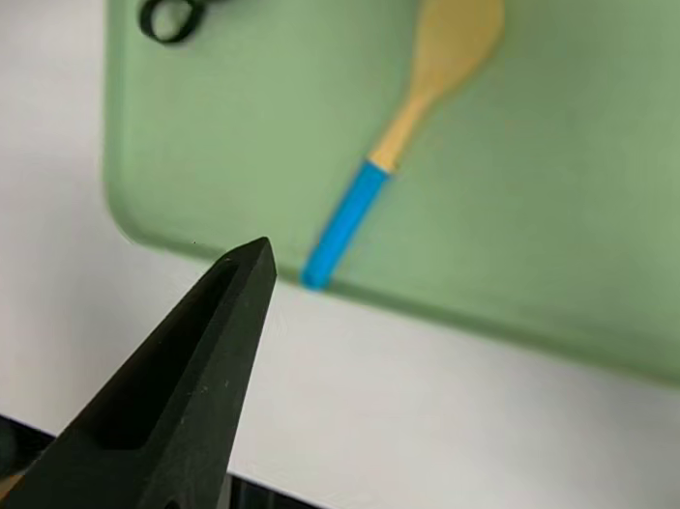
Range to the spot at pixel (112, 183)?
Approx. 0.420 metres
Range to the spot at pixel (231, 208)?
Approx. 0.387 metres
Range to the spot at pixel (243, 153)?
Approx. 0.379 metres
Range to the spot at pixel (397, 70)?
Approx. 0.330 metres
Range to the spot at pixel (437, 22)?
Approx. 0.310 metres
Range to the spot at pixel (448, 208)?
Approx. 0.325 metres
